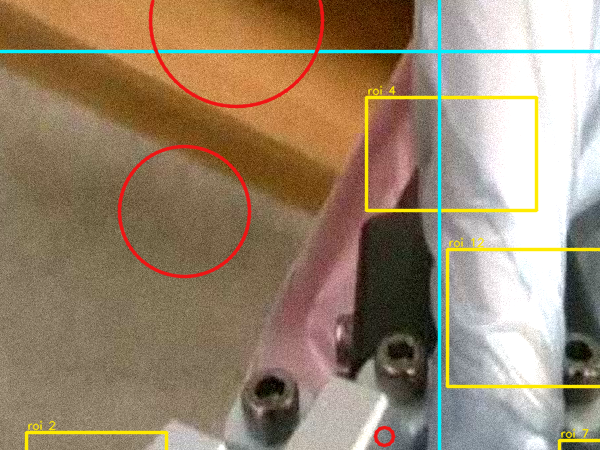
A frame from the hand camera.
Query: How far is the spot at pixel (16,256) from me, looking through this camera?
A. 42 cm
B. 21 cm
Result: A. 42 cm
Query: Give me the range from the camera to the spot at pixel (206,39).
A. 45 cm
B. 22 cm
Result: A. 45 cm
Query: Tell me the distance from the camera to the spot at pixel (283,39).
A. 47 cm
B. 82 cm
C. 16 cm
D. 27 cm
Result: A. 47 cm
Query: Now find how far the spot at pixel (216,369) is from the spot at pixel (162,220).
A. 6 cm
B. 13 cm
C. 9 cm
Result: C. 9 cm
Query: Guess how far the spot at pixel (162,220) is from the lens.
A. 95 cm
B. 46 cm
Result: B. 46 cm
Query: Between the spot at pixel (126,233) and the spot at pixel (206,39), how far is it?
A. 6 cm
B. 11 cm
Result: B. 11 cm
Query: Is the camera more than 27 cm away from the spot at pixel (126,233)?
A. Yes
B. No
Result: A. Yes
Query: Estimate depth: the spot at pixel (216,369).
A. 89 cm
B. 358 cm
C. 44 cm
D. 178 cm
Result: C. 44 cm
